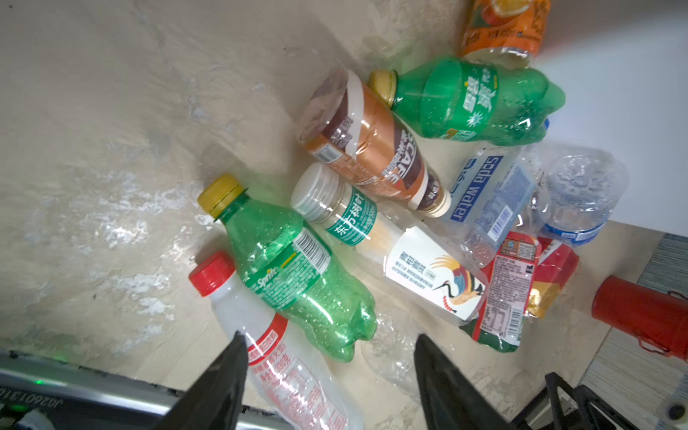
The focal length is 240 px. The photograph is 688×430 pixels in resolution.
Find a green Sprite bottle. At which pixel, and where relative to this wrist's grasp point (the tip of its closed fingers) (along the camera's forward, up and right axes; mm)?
(298, 275), offset (68, 9, -21)

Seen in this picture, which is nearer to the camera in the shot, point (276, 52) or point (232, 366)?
point (232, 366)

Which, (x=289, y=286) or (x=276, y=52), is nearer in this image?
(x=289, y=286)

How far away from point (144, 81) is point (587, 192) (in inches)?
15.74

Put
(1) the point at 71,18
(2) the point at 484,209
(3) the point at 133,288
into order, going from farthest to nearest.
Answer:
(2) the point at 484,209, (3) the point at 133,288, (1) the point at 71,18

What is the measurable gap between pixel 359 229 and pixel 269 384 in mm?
127

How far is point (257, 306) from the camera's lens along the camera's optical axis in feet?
0.595

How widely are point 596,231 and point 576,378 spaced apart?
46.2 cm

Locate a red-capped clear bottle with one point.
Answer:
[260,334]

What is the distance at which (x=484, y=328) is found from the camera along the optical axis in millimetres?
264

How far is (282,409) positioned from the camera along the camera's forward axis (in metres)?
0.185

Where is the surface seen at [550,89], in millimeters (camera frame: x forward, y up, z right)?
(193, 89, 177)

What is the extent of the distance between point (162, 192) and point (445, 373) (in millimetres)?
195

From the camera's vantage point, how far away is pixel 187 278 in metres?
0.192

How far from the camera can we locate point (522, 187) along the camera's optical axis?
236mm

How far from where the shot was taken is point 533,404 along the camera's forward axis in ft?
1.511

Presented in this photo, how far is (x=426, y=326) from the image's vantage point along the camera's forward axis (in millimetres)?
308

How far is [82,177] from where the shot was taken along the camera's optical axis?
0.514ft

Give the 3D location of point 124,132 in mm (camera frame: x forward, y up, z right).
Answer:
(160, 47, -137)
